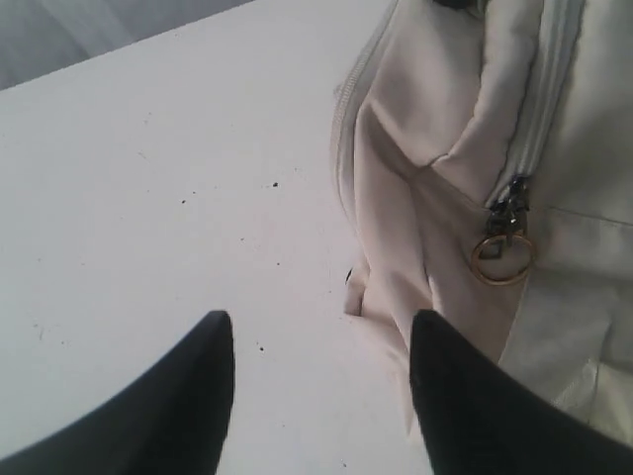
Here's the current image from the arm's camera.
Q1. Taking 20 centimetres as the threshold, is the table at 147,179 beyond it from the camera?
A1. yep

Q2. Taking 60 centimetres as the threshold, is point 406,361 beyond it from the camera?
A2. nope

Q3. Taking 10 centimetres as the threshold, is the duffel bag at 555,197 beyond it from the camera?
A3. yep

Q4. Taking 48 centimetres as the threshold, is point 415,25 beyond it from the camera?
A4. nope

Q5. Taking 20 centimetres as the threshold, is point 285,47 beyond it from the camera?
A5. yep

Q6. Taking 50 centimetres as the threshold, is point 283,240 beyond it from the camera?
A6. nope

